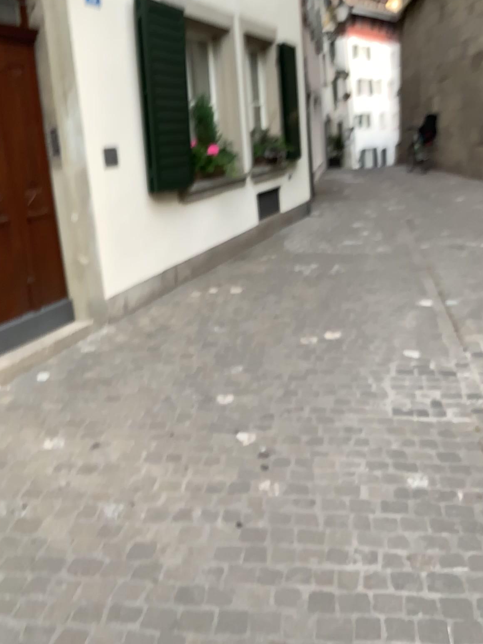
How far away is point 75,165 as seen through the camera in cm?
459

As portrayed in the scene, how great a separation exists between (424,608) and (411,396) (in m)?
1.60

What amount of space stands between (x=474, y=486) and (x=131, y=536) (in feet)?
4.44

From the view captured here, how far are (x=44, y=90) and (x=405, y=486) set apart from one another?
3366 mm

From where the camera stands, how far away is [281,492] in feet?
8.97

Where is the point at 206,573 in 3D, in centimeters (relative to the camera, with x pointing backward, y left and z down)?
(-228, 12, 84)

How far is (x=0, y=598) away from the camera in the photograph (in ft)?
7.27

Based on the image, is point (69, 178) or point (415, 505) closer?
point (415, 505)

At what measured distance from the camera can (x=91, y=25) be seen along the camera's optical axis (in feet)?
15.7

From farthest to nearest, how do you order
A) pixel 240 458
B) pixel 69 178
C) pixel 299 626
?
pixel 69 178 → pixel 240 458 → pixel 299 626

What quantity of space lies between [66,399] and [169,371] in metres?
0.64

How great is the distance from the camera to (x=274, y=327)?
15.7 feet

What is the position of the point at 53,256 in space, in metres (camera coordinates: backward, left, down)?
(-4.63, 1.29, -0.45)

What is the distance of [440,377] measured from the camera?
3.79 meters

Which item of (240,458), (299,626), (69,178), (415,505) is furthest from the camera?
(69,178)

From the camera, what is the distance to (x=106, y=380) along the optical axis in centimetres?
397

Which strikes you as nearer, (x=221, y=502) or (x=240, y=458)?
(x=221, y=502)

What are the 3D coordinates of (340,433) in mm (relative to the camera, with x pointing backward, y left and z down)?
(-3208, -470, 530)

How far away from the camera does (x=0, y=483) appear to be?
2.90 m

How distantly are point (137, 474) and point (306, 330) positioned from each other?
6.82 feet

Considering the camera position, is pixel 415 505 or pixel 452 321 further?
pixel 452 321

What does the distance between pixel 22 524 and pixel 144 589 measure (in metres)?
0.65

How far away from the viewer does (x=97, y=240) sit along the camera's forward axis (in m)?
4.90
